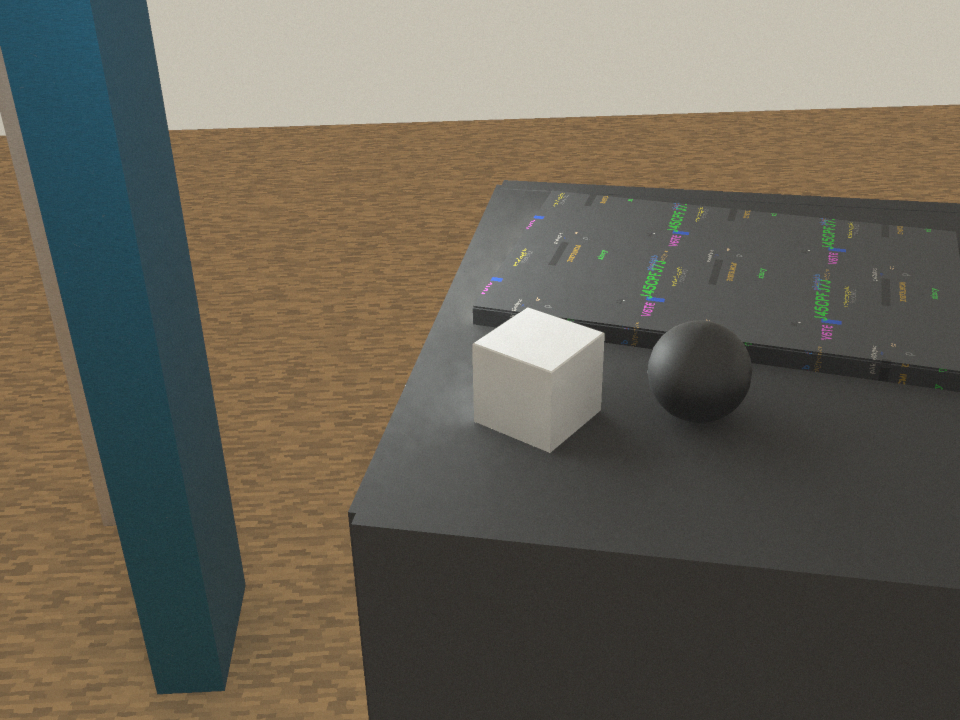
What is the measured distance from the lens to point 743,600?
38.6 cm

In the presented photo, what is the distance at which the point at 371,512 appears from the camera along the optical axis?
1.335ft

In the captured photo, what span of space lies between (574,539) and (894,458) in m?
0.14

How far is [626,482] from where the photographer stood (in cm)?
42.1

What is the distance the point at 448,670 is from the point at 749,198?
37.1 centimetres

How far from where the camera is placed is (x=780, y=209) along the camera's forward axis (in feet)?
2.14

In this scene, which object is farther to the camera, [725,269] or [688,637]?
[725,269]

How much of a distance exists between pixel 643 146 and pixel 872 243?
4169 mm

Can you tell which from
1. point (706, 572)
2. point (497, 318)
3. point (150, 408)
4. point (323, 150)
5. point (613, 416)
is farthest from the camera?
point (323, 150)

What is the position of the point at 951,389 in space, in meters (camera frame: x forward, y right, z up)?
(0.474, 0.208, -0.013)

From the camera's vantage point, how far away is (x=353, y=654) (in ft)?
6.99

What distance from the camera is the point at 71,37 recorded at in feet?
4.66

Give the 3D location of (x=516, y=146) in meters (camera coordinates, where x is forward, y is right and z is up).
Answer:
(4.661, 0.158, 0.925)

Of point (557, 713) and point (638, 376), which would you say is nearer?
point (557, 713)

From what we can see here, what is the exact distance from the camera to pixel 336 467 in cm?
266.9

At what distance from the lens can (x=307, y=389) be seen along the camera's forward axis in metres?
2.98

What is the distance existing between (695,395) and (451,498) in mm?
107
